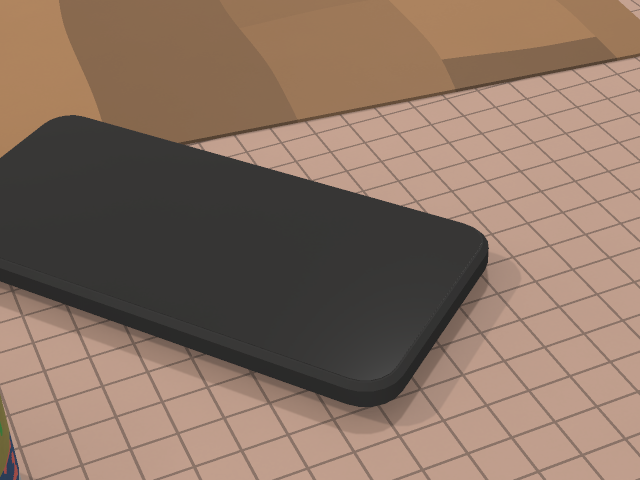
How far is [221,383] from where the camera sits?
1.027ft

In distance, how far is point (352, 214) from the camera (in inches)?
13.82

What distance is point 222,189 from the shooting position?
362 millimetres

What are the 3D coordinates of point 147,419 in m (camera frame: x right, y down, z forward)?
(-0.041, 0.043, 0.304)

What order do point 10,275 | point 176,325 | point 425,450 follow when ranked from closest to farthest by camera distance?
point 425,450, point 176,325, point 10,275

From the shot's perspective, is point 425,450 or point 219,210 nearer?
point 425,450

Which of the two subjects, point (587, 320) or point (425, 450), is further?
point (587, 320)

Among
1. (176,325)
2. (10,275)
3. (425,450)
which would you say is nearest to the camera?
(425,450)

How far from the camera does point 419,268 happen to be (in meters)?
0.331

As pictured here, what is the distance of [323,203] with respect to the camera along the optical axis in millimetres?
355

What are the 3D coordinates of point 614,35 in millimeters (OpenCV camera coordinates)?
(102, -71, 443)

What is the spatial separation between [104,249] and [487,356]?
0.346 feet

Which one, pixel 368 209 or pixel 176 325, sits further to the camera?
pixel 368 209

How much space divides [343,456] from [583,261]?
9.6 cm

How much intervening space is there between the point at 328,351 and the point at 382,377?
0.051 ft

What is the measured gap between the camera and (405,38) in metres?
0.446

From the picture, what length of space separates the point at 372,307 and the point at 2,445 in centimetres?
10.2

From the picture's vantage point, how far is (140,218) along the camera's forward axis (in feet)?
1.156

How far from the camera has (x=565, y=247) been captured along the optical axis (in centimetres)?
35.2

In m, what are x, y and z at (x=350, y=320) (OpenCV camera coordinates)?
(0.008, 0.020, 0.316)

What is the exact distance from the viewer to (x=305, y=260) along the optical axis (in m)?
0.335

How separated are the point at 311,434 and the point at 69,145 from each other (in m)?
0.134
